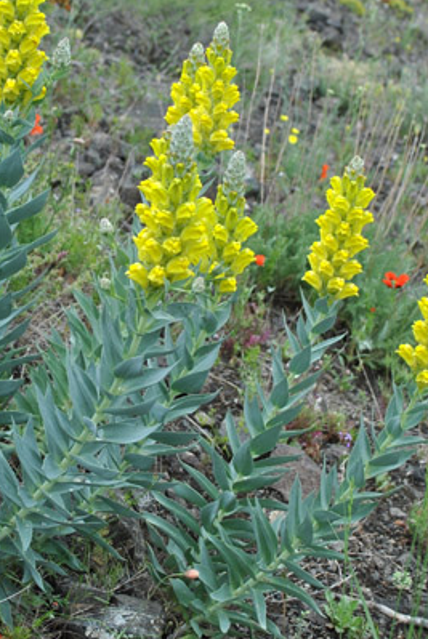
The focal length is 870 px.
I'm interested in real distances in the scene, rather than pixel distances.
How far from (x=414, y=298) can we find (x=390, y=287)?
18 cm

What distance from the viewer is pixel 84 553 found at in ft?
8.03

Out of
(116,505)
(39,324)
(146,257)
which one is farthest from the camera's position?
(39,324)

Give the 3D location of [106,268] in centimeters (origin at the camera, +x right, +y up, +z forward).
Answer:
(-39, 18, 310)

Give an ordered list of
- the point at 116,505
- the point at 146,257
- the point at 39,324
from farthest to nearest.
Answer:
the point at 39,324 > the point at 116,505 > the point at 146,257

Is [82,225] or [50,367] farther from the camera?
[82,225]

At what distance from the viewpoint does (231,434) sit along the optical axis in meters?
2.28

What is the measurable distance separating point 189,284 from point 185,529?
2.67ft

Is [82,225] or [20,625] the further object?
[82,225]

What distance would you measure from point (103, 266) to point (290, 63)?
3.52 meters

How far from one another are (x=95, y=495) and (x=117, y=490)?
32 cm

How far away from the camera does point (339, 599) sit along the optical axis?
2.76 m

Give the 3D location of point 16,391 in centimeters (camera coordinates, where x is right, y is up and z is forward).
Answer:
(-48, -18, 212)

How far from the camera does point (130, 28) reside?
5.82 m

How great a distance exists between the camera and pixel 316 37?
6770 millimetres

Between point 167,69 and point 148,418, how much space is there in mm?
3933

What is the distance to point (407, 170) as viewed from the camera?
4633 millimetres

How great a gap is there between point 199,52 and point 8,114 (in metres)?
0.56

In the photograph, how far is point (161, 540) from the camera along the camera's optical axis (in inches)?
94.6

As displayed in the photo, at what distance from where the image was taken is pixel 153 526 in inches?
94.3

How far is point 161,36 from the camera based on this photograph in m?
5.84

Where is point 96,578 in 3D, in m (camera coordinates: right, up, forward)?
(-0.32, -0.70, 2.40)

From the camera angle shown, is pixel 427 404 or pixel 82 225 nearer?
pixel 427 404
